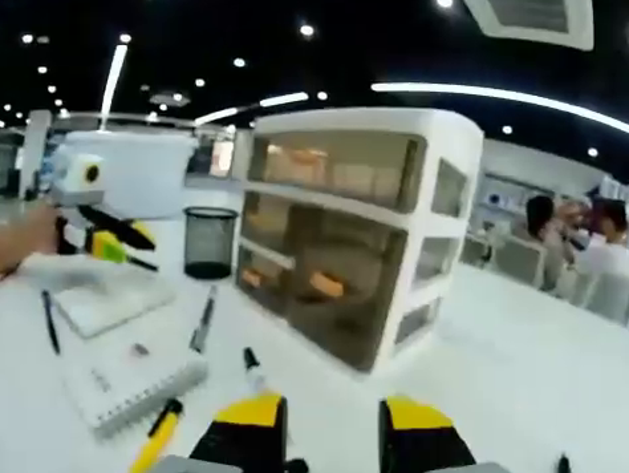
Q1. Compare the depth of the spot at (324, 370) and the spot at (255, 290); which is closer to the camera?
A1. spot at (324, 370)

Q2. The spot at (256, 428) further away than the spot at (214, 288)? (yes/no)
A2. no

Q3. The spot at (283, 211) to the spot at (255, 290), how far? Answer in m. Leave out the unit.
A3. 0.107

